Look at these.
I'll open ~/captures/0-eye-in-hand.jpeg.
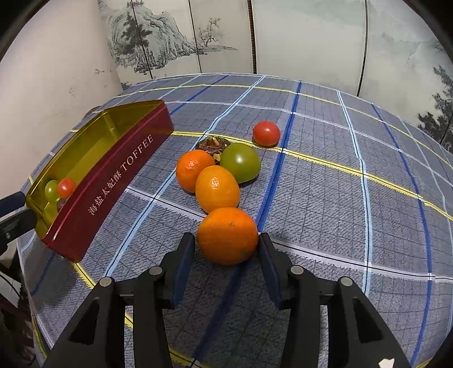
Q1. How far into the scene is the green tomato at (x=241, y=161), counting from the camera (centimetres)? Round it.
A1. around 14 centimetres

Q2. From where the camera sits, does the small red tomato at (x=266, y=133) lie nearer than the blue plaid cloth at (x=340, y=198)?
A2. no

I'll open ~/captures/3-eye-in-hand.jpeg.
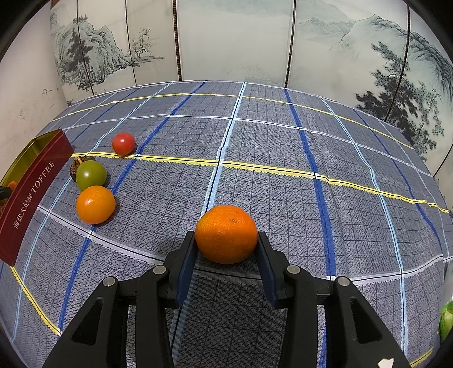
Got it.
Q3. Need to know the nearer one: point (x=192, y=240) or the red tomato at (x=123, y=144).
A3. point (x=192, y=240)

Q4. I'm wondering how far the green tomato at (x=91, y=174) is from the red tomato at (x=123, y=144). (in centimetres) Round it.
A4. around 6 centimetres

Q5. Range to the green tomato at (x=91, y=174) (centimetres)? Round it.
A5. around 14 centimetres

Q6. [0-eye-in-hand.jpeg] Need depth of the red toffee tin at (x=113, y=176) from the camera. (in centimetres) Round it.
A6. around 16 centimetres

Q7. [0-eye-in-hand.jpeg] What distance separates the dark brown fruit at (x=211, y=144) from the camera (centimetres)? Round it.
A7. around 17 centimetres

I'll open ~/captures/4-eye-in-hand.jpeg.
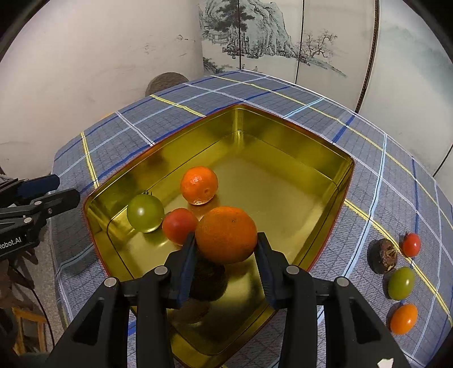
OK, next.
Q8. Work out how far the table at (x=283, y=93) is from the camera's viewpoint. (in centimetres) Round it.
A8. around 38 centimetres

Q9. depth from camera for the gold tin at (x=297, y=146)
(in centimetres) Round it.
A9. around 21 centimetres

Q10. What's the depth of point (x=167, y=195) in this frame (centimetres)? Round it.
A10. around 19 centimetres

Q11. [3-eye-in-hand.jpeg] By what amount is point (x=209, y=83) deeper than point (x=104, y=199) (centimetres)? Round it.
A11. around 26 centimetres

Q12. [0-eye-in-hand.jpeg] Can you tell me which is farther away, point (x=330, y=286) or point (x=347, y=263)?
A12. point (x=347, y=263)

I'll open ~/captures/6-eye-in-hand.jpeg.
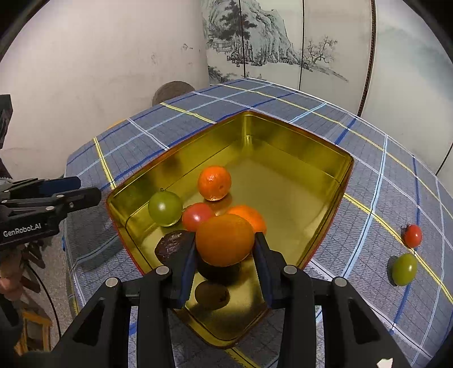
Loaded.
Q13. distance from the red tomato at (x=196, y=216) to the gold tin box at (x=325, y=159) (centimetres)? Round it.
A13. around 18 centimetres

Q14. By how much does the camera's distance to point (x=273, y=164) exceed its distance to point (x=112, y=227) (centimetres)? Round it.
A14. around 5 centimetres

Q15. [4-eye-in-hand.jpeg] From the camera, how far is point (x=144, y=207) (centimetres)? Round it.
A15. around 14 centimetres

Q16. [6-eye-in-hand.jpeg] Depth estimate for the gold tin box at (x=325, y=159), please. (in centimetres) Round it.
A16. around 20 centimetres

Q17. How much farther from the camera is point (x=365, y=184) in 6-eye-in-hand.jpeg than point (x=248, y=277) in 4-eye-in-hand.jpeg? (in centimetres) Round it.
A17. 7 centimetres

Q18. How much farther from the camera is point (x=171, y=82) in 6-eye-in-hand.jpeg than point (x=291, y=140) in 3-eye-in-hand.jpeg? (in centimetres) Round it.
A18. 109 centimetres

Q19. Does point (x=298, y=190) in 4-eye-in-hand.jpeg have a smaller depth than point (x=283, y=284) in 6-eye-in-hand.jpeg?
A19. no

